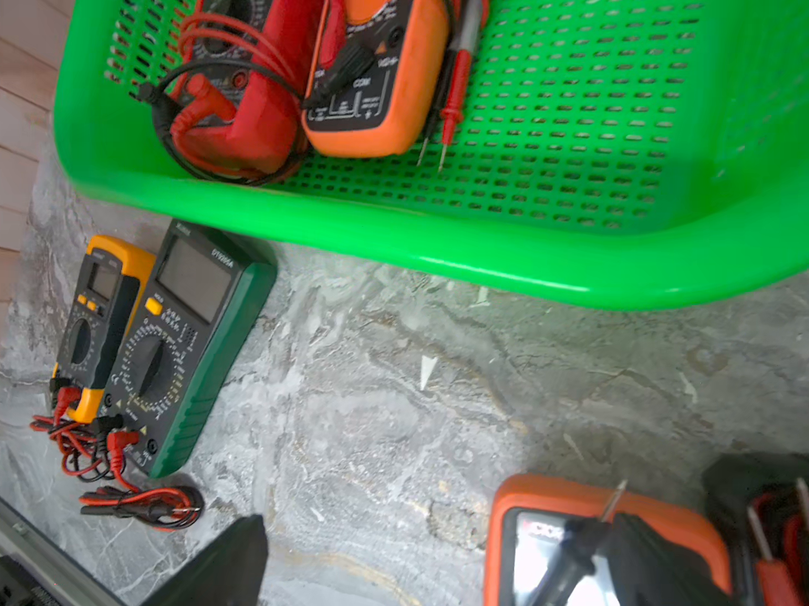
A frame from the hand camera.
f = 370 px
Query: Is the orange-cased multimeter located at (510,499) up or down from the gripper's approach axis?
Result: Down
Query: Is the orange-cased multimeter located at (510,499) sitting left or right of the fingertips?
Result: Right
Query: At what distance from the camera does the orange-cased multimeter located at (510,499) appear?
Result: 5.8 in
